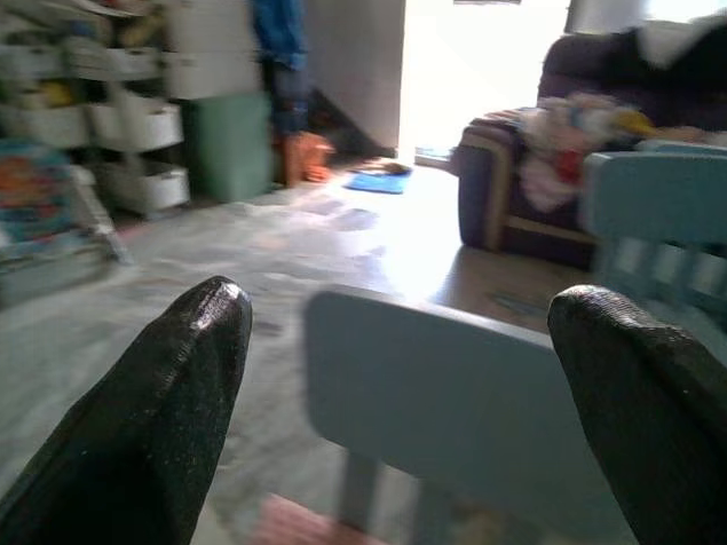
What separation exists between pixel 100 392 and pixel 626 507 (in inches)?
3.35

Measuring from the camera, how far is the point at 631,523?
0.079 metres

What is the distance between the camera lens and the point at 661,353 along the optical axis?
71 mm

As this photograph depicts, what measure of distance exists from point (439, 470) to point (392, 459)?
0.052m

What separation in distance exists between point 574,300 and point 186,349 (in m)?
0.073

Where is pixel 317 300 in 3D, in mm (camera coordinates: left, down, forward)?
(49, 31, 503)

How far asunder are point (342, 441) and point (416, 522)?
12.1cm

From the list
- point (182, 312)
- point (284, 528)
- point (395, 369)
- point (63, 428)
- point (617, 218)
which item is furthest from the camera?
point (617, 218)

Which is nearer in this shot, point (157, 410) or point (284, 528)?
point (157, 410)

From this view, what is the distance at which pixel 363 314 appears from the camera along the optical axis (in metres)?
0.481

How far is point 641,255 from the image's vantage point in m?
1.080

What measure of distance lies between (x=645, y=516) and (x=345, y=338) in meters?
0.427

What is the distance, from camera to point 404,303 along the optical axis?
469 millimetres

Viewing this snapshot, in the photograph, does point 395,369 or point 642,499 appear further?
point 395,369

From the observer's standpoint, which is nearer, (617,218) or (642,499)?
(642,499)

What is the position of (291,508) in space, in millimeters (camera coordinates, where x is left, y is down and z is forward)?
(90, 294, 582)

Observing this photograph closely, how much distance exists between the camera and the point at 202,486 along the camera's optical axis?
0.253 ft

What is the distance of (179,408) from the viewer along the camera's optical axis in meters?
0.068

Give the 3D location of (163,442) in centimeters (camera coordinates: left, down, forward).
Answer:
(2.7, 2.3, 6.2)

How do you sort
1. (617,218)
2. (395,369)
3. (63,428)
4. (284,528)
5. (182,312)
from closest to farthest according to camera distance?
(63,428)
(182,312)
(395,369)
(284,528)
(617,218)

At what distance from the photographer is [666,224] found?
3.351 ft

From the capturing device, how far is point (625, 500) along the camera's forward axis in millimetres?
79

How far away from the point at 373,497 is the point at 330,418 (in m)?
0.114
